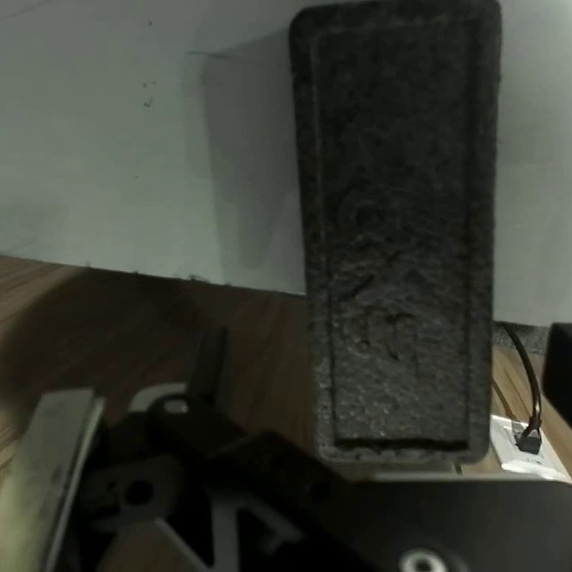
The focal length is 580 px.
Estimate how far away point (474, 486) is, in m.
0.094
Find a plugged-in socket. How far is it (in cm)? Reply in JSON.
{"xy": [542, 461], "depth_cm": 67.5}
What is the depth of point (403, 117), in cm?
13.8
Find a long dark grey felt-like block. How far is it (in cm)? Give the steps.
Position in the image: (393, 58)
Endpoints: (303, 230), (492, 230)
Size in the image = 492 - 303 = 189 px
Actual size ≈ 4.7 cm
Depth = focal length · actual size / size in the image = 580 · 4.7 / 189 = 14.4 cm
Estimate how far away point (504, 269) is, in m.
0.173
